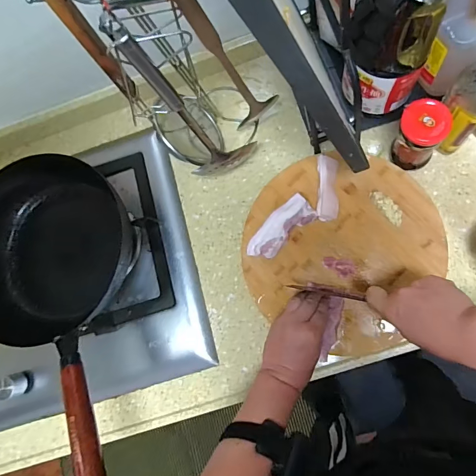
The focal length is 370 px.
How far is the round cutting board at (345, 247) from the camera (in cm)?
60.2
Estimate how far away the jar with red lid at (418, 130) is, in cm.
55.6
